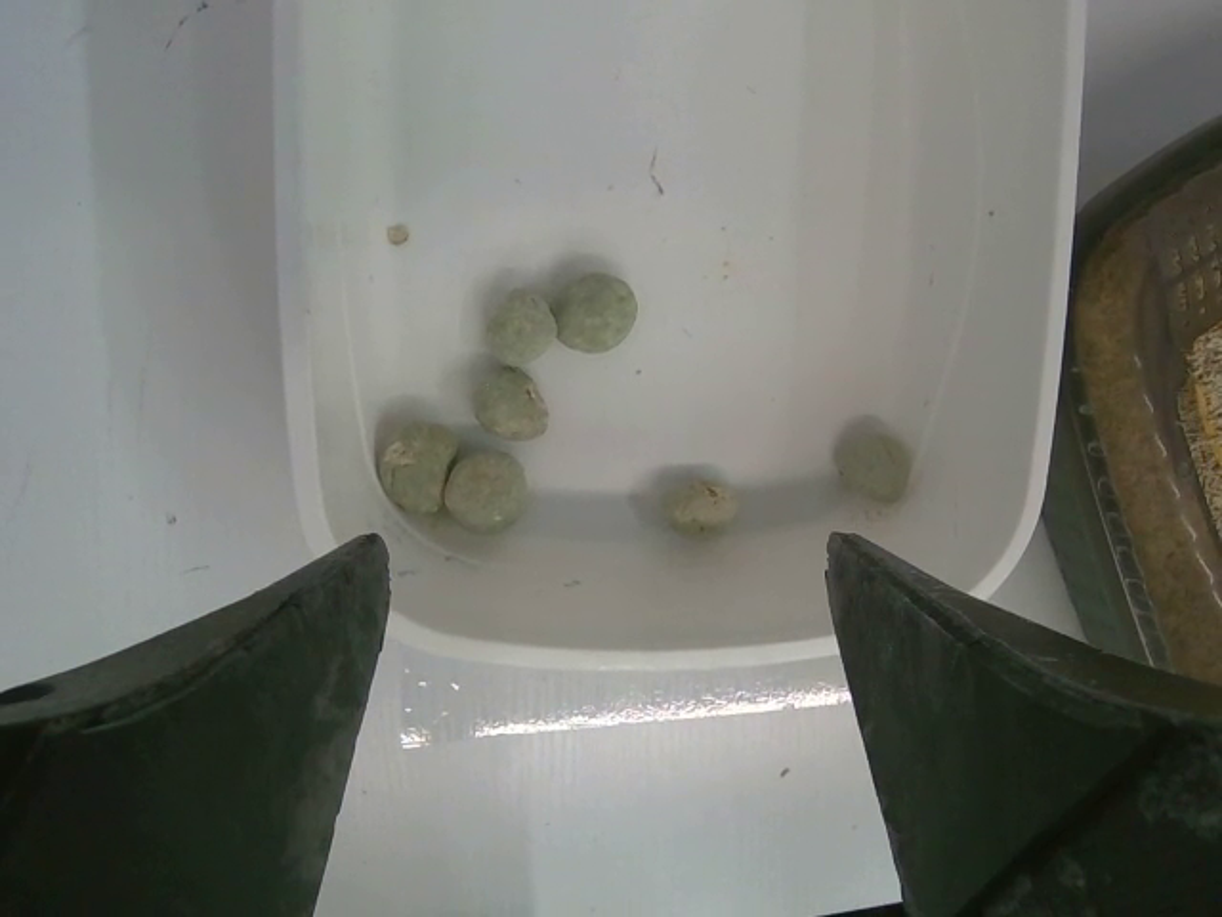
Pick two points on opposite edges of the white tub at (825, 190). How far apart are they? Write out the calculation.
Physical size: about 27.6 cm
Edges: (283, 333), (1060, 333)
Size in the image = 1060 - 283 = 777 px
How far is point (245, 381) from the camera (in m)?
0.293
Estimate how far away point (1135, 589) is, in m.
0.323
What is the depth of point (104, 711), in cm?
6.7
